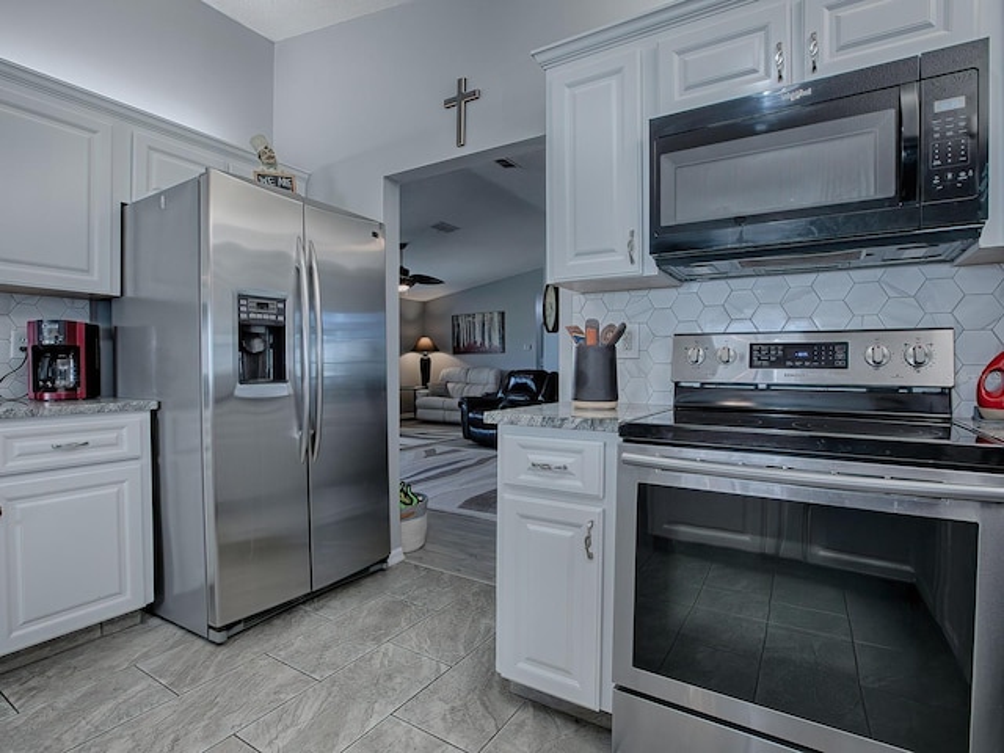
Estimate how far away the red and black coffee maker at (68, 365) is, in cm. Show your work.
Endpoints: (63, 319), (63, 400)
Physical size ≈ 33.7 cm
Size in the image = 400 − 319 = 81 px
Focal length ≈ 540 px
Depth = focal length × physical size ÷ size in the image = 540 × 33.7 ÷ 81 = 224.7 cm
